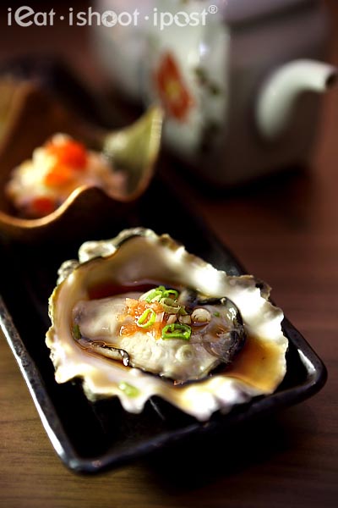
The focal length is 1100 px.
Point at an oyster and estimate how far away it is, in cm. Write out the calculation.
Position in the image: (163, 328)
Endpoints: (51, 297), (285, 360)
Apparent size = sqrt((285 - 51)^2 + (360 - 297)^2) = 242 px
Real size ≈ 9.3 cm
Distance from the camera = focal length * real size / apparent size = 1100 * 9.3 / 242 = 42.3 cm
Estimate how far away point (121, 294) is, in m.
0.451
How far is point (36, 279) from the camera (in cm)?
49.3
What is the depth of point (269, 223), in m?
0.551
